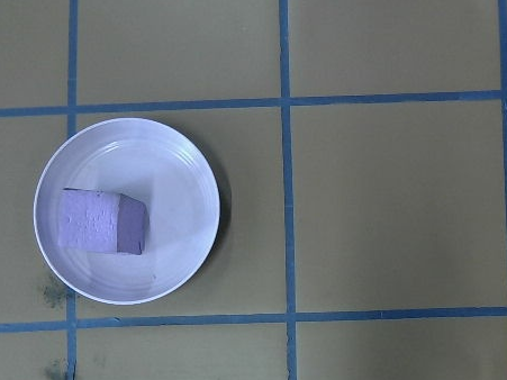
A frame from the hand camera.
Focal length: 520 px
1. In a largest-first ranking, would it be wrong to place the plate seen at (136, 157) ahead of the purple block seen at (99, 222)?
no
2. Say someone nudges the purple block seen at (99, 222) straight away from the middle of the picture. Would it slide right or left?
left
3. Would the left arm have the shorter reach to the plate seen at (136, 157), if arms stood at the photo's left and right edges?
yes
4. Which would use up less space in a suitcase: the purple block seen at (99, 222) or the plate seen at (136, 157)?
the purple block
